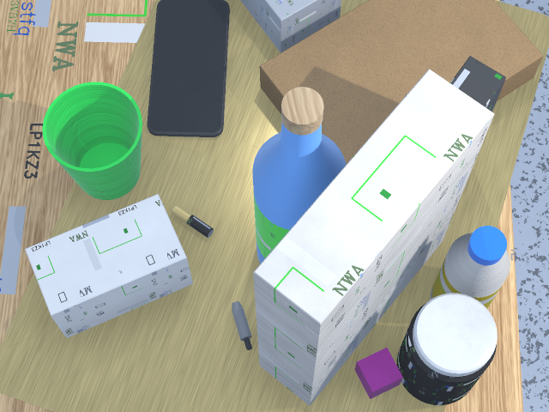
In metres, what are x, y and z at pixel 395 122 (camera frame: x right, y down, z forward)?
(0.088, -0.061, 0.789)

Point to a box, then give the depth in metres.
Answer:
(110, 266), 0.958 metres

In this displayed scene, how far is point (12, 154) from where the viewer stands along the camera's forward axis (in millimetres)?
1084

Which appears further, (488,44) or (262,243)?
(488,44)

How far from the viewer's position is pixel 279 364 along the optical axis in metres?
0.934

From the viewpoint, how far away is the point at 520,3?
1.958 m

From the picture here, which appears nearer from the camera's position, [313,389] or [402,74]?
[313,389]

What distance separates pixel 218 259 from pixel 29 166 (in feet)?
0.701

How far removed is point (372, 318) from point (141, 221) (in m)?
0.224

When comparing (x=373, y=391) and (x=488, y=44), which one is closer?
(x=373, y=391)

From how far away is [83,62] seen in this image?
1.122 metres

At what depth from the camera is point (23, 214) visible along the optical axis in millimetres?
1060

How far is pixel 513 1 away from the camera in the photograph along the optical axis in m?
1.959

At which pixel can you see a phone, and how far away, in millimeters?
[189,69], 1109 millimeters

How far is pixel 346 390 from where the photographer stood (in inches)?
39.11

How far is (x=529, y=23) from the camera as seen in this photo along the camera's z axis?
3.731ft

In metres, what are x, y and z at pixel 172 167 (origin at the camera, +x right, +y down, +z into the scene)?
(-0.101, -0.038, 1.077)

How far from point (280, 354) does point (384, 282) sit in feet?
0.352

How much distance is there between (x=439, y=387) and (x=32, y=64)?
533 mm
